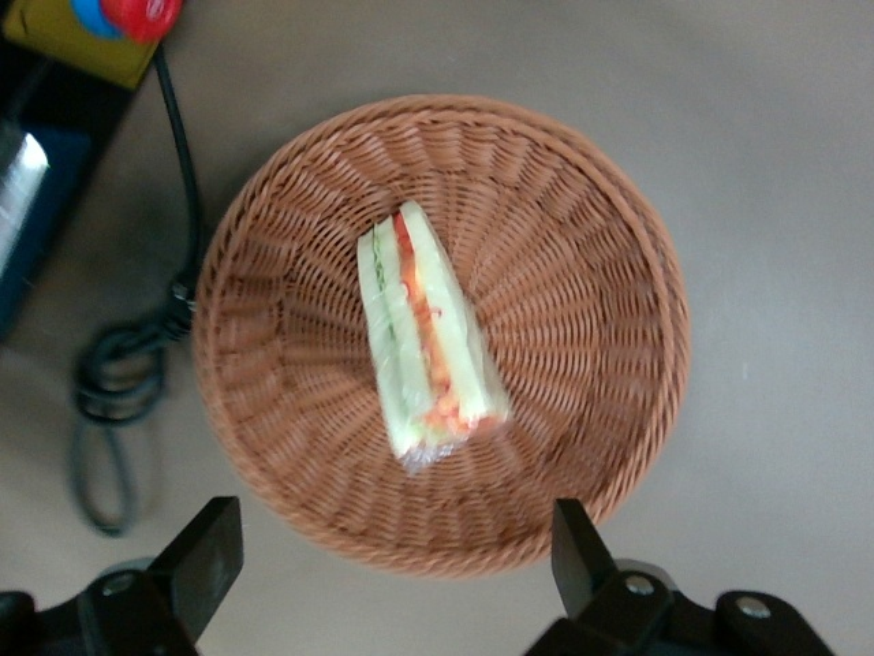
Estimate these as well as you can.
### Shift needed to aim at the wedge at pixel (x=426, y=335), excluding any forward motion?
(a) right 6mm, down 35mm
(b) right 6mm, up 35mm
b

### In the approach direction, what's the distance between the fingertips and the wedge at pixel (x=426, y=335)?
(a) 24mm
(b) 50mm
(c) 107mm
c

